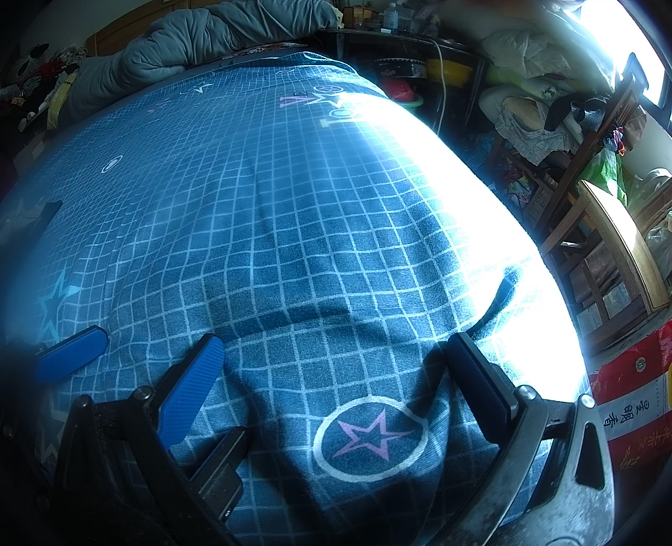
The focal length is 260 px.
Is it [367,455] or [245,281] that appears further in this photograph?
[245,281]

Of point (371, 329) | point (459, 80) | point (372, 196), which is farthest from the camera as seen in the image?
point (459, 80)

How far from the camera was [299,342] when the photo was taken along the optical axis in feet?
0.305

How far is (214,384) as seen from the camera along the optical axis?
3.33 inches

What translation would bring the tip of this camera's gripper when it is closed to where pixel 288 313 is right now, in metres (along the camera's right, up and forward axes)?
(-0.018, 0.017, -0.032)

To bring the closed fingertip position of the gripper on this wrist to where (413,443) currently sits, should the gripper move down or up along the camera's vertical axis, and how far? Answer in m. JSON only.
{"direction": "down", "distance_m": 0.026}

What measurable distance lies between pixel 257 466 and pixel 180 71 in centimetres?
121.4

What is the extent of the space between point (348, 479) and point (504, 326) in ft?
0.287

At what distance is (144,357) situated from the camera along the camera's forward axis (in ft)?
0.274

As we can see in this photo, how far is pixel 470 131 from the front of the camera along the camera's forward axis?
92.5cm

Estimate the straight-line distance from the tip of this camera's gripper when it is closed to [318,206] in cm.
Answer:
6.6

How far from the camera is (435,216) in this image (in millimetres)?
122

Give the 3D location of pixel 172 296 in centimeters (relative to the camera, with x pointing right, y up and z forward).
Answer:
(-7.1, -1.5, 9.9)

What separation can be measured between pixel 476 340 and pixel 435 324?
0.063 ft

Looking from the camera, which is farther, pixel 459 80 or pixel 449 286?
pixel 459 80

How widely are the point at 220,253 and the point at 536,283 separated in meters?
0.159

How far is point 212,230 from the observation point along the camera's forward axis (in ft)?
0.399

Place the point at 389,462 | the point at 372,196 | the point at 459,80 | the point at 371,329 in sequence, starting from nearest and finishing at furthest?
the point at 389,462, the point at 371,329, the point at 372,196, the point at 459,80

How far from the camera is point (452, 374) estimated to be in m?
0.083

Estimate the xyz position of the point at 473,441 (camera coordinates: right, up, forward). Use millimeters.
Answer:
(51, -65, 66)

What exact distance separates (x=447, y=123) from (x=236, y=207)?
1108 mm

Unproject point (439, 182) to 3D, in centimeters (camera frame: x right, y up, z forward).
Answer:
(6.4, 4.8, 13.8)

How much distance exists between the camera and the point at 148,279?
10.5 cm

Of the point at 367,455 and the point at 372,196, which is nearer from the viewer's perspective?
the point at 367,455

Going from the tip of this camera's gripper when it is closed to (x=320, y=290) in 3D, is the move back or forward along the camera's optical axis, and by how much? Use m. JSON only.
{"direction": "back", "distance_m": 0.028}

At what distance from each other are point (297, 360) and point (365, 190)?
3.69 inches

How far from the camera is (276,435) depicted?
0.072 meters
